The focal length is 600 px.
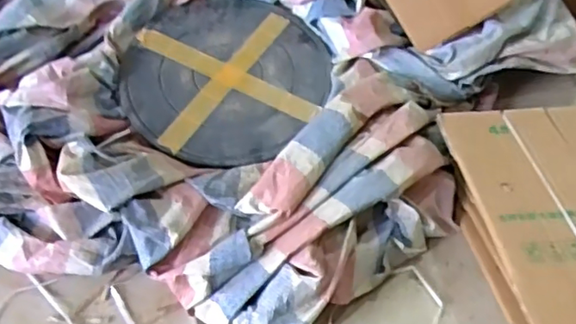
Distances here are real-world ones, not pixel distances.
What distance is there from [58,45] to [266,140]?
0.43 metres

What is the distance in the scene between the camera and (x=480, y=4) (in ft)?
3.45

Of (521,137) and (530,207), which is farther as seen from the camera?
(521,137)

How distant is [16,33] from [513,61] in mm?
910

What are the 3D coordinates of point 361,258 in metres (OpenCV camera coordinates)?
(0.111, 0.147, 0.917)

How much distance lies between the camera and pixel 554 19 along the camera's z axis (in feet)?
3.76

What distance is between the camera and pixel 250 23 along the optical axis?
3.670ft

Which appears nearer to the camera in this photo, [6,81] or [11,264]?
[11,264]

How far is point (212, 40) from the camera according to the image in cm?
109.9

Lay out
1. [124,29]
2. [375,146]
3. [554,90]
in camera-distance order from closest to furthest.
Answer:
[375,146] → [124,29] → [554,90]

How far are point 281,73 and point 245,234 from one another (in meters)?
0.37

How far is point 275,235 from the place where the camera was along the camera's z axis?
87.7 centimetres

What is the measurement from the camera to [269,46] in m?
1.11

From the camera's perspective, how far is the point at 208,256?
878 mm

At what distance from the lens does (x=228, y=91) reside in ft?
3.49

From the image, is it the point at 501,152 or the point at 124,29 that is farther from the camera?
the point at 124,29

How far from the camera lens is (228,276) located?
86.5 cm

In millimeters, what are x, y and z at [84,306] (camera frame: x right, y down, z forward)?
(-305, 217, 894)

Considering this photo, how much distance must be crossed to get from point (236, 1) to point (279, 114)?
0.25 meters

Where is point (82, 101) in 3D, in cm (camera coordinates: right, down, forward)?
(-34.7, -10.2, 99.6)

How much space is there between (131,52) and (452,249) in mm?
644

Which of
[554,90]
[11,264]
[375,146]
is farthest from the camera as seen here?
[554,90]

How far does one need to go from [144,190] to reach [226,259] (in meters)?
0.17
